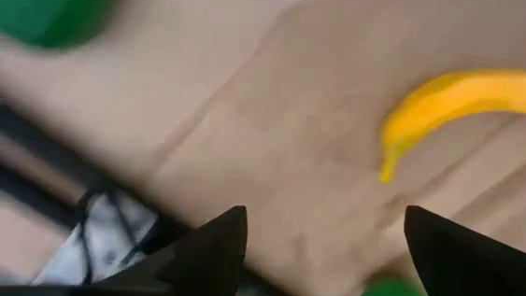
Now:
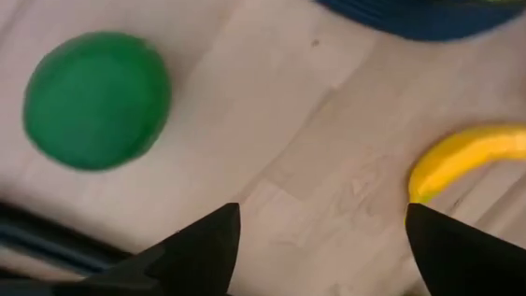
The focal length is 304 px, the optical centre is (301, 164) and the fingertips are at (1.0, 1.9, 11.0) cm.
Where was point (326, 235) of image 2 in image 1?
[289, 178]
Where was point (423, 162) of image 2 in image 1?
[403, 106]
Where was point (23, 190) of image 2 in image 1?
out of view
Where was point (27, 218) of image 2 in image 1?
out of view
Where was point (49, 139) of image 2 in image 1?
out of view
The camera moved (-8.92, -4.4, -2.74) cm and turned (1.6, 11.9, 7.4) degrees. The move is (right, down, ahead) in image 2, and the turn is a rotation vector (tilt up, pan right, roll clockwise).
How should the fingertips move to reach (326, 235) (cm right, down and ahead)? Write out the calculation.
Same point in image 1: (289, 178)
Lens distortion: small
Without the rotation = (289, 178) rotated by (-1.6, -11.9, -7.4) degrees = (227, 193)
Disparity in x = 227 - 326 = -99 px
Pixels from centre = 227 - 301 = -74 px
Depth = (focal length * move right - pixels from centre * move ahead) / disparity = (304 * (-8.92) - (-74) * (-2.74)) / (-99) = (-2711.68 - 202.76) / (-99) = -2914.44 / (-99) = 29.4 cm
Right of the camera = (x - centre x) * depth / focal length = (326 - 301) * 29.4 / 304 = 2.4 cm
Down from the camera = (y - centre y) * depth / focal length = (235 - 164) * 29.4 / 304 = 6.9 cm
From the fingertips = (right, down, depth) - fingertips = (2.4, 6.9, 29.4) - (1.0, 1.9, 11.0) = (1.4, 5.0, 18.4) cm
If I closed now, would that point be between the fingertips? no
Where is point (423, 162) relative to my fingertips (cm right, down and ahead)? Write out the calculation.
Same point in image 1: (403, 106)
Lens distortion: small
Without the rotation = (403, 106) rotated by (-1.6, -11.9, -7.4) degrees = (329, 109)
Disparity in x = 329 - 423 = -94 px
Pixels from centre = 329 - 301 = 28 px
Depth = (focal length * move right - pixels from centre * move ahead) / disparity = (304 * (-8.92) - 28 * (-2.74)) / (-94) = (-2711.68 - (-76.72)) / (-94) = -2634.96 / (-94) = 28.0 cm
Right of the camera = (x - centre x) * depth / focal length = (423 - 301) * 28.0 / 304 = 11.2 cm
Down from the camera = (y - centre y) * depth / focal length = (162 - 164) * 28.0 / 304 = -0.2 cm
From the fingertips = (right, down, depth) - fingertips = (11.2, -0.2, 28.0) - (1.0, 1.9, 11.0) = (10.2, -2.1, 17.0) cm
If I closed now, would that point be between the fingertips? no
